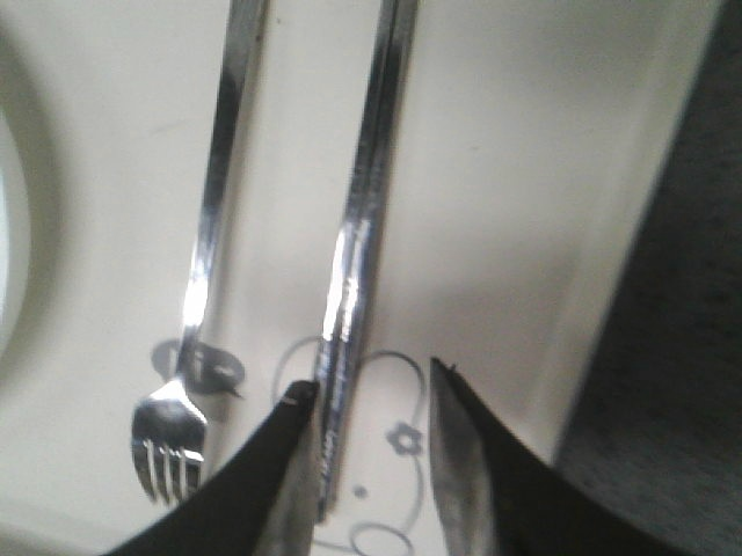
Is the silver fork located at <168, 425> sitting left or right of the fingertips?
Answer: Left
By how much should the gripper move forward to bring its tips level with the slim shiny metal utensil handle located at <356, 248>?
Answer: 6.4 centimetres
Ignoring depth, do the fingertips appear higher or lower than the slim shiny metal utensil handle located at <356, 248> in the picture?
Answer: Lower
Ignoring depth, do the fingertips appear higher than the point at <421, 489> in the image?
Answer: Yes
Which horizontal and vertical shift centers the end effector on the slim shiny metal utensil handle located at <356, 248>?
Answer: 0.7 centimetres left / 1.5 centimetres up
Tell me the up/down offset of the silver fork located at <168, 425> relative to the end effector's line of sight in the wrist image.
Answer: 4.0 centimetres down
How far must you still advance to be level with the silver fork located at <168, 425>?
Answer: 5.3 centimetres
